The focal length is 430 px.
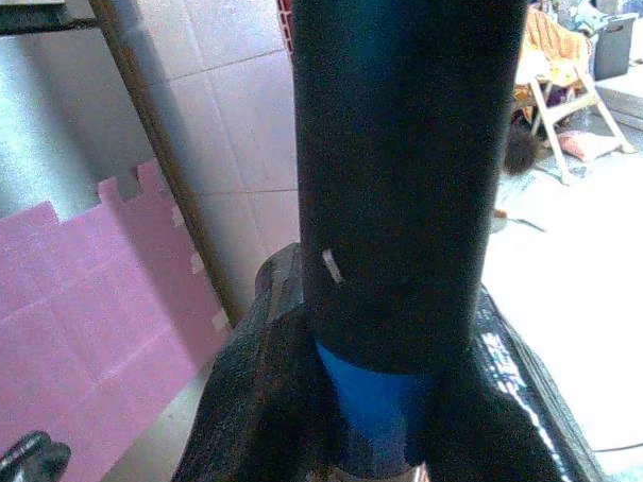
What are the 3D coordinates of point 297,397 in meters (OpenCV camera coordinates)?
(-0.003, 0.021, 0.057)

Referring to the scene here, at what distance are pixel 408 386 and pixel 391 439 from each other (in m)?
0.011

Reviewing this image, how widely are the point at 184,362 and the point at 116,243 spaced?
26.6 centimetres

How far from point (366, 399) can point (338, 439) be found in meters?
0.011

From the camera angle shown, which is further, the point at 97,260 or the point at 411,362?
the point at 97,260

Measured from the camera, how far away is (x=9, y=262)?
588 mm

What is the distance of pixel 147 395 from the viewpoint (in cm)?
75.8

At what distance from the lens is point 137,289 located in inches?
29.91

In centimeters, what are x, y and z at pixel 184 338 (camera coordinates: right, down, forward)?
(-26.6, 18.8, 84.3)

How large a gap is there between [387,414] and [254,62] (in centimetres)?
74.6

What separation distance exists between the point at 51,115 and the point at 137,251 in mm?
250

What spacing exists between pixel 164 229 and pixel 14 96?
308 millimetres

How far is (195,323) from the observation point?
2.846ft

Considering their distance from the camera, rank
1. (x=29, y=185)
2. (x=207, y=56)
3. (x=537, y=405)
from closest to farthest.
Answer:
(x=537, y=405) < (x=29, y=185) < (x=207, y=56)

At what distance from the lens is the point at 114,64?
0.763 m

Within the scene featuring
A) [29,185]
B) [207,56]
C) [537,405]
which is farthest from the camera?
[207,56]

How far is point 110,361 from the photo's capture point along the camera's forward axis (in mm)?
703

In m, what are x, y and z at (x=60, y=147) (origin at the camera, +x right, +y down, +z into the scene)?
(-0.400, -0.144, 0.663)

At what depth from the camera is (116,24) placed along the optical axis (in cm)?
76.6

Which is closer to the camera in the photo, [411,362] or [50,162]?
[411,362]

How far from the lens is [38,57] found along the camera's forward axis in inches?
25.57

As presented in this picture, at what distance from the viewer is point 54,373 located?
2.061 feet

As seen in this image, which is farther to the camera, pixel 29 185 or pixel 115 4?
pixel 115 4
